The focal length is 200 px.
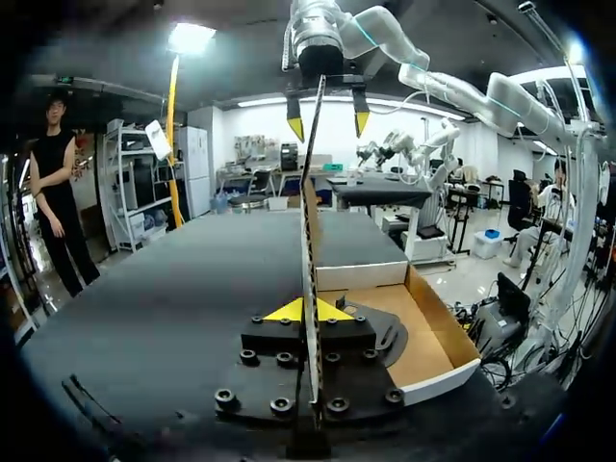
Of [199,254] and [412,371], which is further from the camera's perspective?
[199,254]

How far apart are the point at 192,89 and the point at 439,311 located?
5.51 m

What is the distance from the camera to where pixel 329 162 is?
476.5 centimetres

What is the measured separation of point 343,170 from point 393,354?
4829 mm

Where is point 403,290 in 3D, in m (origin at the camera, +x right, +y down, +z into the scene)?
(0.139, 0.095, 0.268)

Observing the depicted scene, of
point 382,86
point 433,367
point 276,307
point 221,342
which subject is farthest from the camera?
point 382,86

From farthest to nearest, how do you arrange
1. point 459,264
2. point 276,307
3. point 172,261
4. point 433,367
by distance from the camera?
point 459,264 > point 172,261 > point 276,307 > point 433,367

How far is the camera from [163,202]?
9.189 feet

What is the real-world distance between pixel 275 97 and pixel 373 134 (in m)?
2.55

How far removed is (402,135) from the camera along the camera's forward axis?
4.193 ft

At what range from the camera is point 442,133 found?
1112 millimetres

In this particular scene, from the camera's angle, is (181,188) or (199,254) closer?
(199,254)

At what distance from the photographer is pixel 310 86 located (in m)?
0.27

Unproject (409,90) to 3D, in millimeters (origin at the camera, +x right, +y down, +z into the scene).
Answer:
(2531, -3431, 3860)

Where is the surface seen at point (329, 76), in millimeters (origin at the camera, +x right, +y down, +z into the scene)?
(32, -241, 262)

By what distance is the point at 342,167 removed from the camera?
4555mm

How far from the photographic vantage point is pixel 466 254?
1.86 metres

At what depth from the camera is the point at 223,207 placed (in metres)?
3.61

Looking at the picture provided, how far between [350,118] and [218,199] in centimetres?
359.6

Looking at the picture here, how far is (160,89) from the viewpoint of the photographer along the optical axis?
265.7 centimetres

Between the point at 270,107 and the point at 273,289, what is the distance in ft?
17.29

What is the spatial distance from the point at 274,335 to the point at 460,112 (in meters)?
6.64

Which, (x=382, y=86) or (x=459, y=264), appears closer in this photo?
(x=459, y=264)
